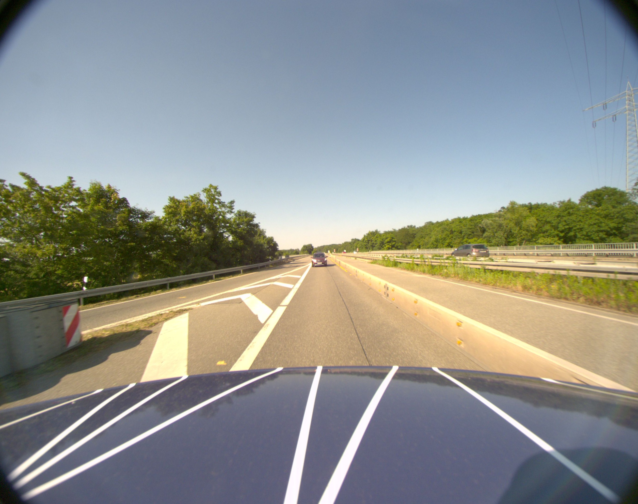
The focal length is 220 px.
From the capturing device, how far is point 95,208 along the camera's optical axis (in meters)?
15.4

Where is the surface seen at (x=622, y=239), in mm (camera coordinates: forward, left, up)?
(41915, -56522, 2854)

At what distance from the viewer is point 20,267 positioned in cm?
1125

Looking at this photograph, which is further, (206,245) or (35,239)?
(206,245)

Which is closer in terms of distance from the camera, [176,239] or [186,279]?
[186,279]

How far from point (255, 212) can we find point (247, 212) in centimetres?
143

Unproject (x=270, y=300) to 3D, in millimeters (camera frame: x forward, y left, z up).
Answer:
(8091, 1792, -1661)

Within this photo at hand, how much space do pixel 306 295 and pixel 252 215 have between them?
24.6 meters

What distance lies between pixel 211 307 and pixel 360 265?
19038 millimetres

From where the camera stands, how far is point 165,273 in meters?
17.0

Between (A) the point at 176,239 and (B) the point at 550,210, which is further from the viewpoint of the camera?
(B) the point at 550,210

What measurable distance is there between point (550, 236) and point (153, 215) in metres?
79.4

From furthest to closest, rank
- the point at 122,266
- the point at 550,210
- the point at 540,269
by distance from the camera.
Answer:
the point at 550,210
the point at 122,266
the point at 540,269

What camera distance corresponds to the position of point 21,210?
36.5 ft

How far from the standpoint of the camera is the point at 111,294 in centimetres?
1068

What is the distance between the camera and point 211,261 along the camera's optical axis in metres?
20.1

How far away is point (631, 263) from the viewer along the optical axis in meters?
14.9

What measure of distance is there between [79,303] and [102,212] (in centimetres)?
664

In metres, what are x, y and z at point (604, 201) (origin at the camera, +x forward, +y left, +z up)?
(51.20, -65.01, 12.18)

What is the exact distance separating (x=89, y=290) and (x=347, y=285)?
42.7 ft

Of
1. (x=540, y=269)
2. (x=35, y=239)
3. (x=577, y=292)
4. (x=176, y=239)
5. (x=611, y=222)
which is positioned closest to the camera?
(x=577, y=292)

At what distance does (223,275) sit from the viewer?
2236cm

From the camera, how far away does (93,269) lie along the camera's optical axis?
14.4 m
